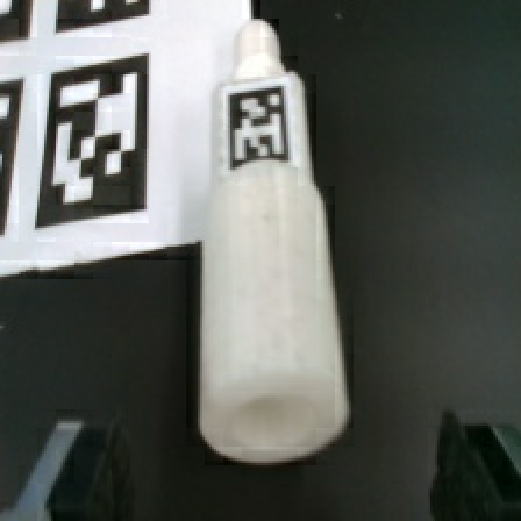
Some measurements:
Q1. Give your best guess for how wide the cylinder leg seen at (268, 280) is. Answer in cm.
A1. About 3.9 cm

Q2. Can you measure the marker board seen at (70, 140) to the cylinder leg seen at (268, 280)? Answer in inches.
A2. About 4.6 in

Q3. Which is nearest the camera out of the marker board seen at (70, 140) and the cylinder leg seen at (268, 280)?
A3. The cylinder leg

